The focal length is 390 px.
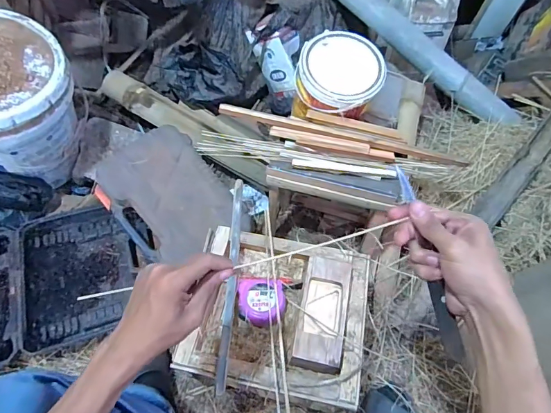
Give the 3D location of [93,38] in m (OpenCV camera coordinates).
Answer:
(-0.588, -0.544, 1.264)

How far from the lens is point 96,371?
35.1 cm

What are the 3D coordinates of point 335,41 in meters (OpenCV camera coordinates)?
(0.129, -0.358, 0.844)

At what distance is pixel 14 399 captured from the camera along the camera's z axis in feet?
1.308

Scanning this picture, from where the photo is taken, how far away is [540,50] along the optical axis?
124.2cm

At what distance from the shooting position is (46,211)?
1.016m

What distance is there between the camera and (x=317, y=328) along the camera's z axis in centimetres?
61.5

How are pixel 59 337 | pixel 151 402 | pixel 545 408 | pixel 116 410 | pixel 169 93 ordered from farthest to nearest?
pixel 169 93 > pixel 59 337 > pixel 151 402 > pixel 116 410 > pixel 545 408

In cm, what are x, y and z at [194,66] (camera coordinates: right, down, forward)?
(-22.3, -38.5, 107.1)

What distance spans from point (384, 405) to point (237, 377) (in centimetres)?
35.3

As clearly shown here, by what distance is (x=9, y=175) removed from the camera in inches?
35.50

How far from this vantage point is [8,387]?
400mm

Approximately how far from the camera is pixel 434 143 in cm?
107.0

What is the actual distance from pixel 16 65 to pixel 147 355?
0.755 metres

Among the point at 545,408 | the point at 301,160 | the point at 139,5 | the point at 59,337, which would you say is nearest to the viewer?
the point at 545,408

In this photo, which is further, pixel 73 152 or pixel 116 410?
pixel 73 152

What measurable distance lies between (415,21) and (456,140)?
1.233ft

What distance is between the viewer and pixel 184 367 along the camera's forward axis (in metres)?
0.615

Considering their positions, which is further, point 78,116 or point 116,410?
point 78,116

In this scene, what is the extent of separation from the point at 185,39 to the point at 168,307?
1016mm

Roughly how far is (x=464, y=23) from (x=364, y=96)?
78.8cm

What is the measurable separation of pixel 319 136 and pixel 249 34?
52.9 cm

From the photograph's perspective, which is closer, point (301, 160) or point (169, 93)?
point (301, 160)
